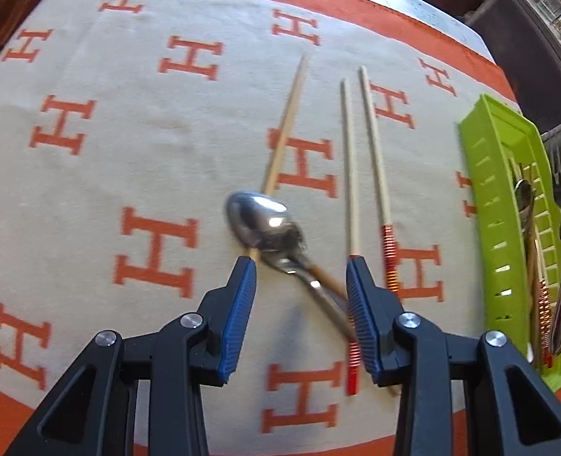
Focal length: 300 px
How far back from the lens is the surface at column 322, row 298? 0.175 metres.
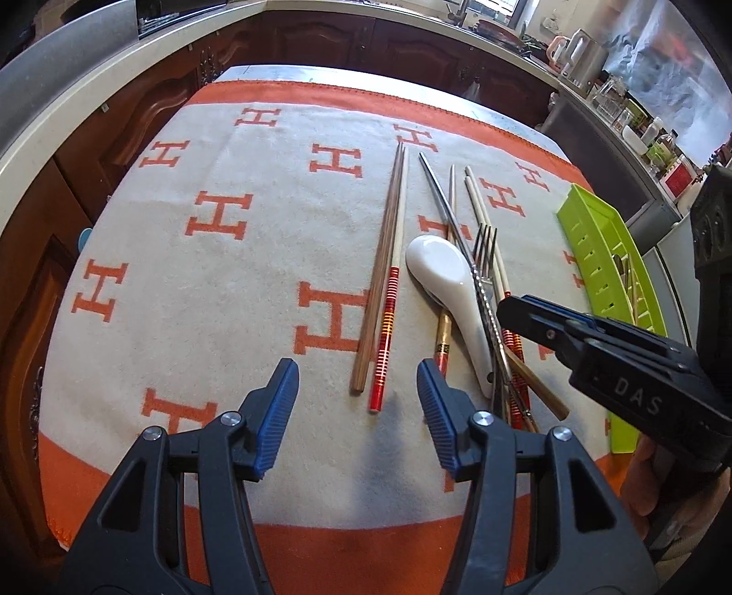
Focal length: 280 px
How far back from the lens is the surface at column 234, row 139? 0.225 metres.
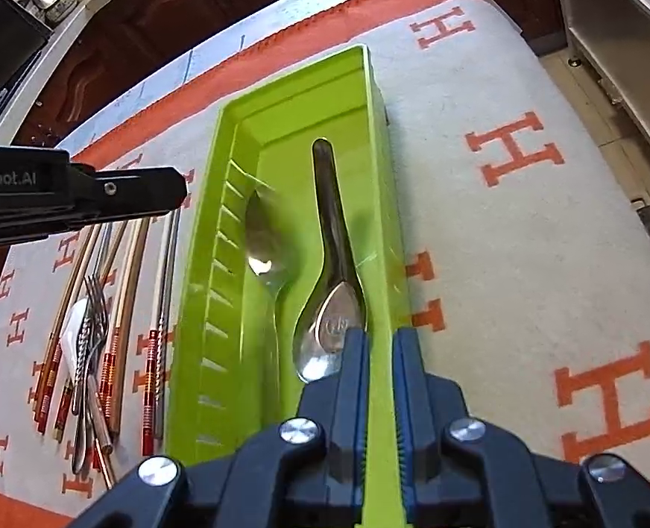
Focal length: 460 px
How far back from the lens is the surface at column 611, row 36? 0.713 metres.
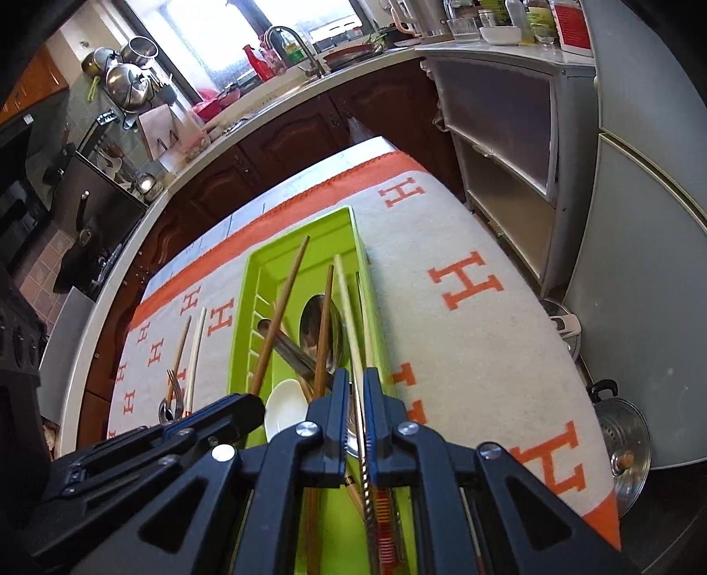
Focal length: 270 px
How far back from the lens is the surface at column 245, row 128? 0.743 metres.
